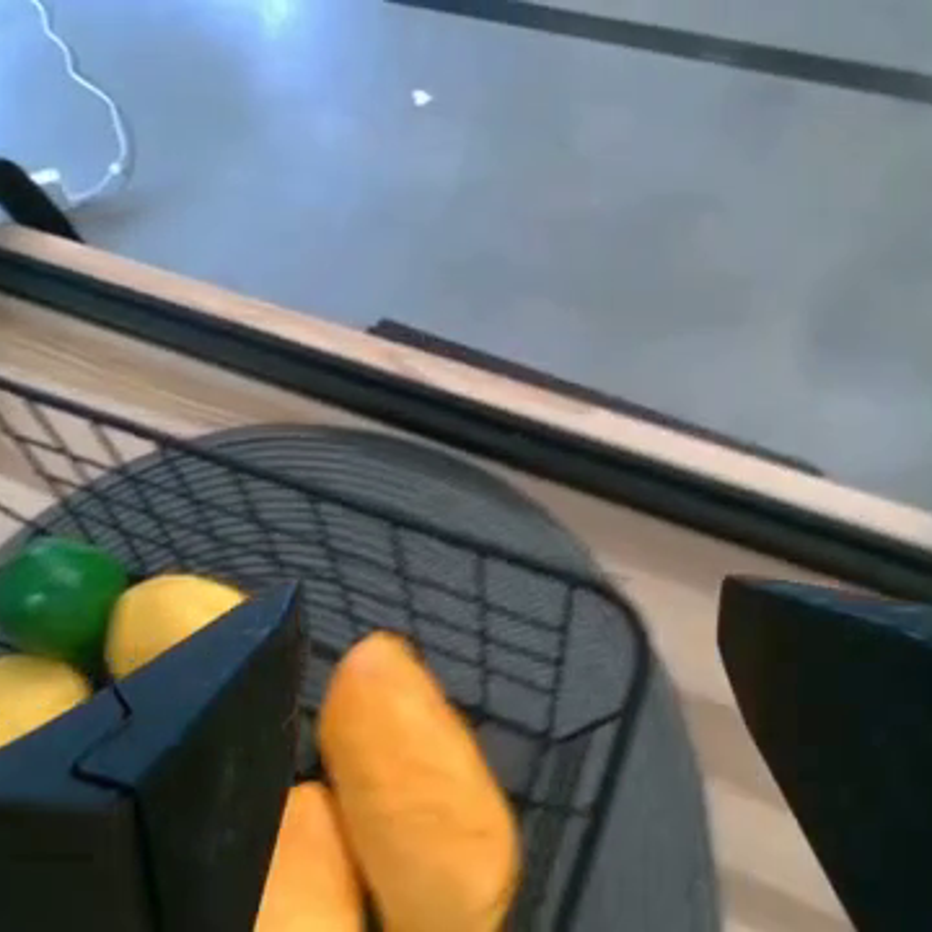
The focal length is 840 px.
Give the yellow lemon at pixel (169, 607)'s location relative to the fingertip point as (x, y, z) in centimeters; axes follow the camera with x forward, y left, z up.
(22.9, 12.0, -3.8)
